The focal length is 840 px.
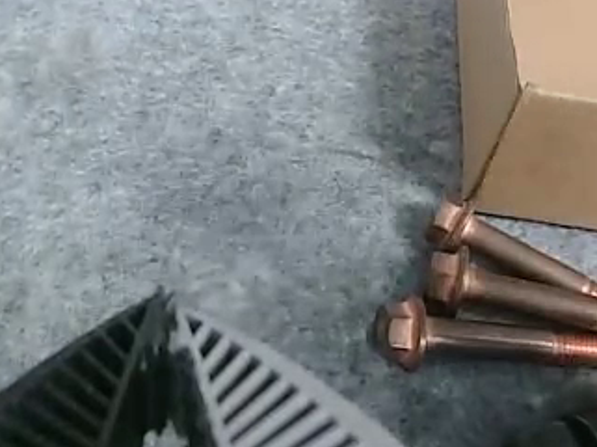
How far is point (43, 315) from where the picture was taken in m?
0.225

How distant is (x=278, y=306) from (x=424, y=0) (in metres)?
0.154

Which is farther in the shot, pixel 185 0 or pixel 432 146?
pixel 185 0

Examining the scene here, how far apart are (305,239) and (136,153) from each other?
62 mm

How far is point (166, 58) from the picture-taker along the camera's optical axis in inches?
11.59

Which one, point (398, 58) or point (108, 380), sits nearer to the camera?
point (108, 380)

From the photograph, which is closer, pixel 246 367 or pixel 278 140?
pixel 246 367

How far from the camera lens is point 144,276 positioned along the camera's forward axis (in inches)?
9.31

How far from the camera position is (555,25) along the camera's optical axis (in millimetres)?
325

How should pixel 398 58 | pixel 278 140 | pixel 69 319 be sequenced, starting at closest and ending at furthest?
1. pixel 69 319
2. pixel 278 140
3. pixel 398 58

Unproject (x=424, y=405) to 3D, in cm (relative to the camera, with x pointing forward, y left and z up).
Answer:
(22.3, -3.2, -4.7)

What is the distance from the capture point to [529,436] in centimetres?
20.9

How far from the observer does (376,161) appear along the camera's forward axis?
27.5cm

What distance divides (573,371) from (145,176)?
0.442ft

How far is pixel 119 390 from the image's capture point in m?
0.108

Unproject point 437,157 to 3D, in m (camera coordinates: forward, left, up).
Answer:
(0.279, -0.045, 0.022)

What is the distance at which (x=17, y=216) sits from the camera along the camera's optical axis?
0.803ft

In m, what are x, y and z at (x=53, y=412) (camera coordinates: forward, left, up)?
(0.102, 0.030, -0.023)

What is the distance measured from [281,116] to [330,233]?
0.051 m

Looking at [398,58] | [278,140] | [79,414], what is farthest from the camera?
[398,58]

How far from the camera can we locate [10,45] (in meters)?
0.290

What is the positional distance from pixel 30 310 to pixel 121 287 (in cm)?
2.6

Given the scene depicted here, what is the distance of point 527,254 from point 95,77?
152mm
